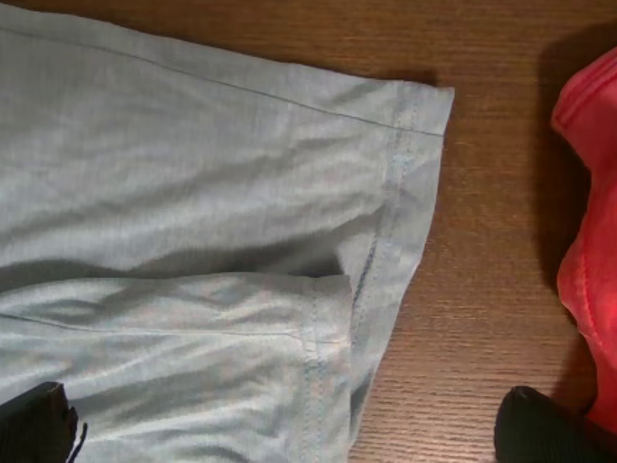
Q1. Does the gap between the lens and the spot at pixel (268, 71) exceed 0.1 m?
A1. Yep

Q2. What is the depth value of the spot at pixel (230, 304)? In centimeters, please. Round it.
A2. 20 cm

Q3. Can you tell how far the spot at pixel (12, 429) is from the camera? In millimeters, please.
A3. 72 mm

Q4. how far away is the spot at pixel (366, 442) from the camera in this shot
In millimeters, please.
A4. 213 mm

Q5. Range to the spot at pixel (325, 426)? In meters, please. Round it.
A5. 0.21 m

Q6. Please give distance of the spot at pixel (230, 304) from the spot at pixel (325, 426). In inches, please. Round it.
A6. 3 in

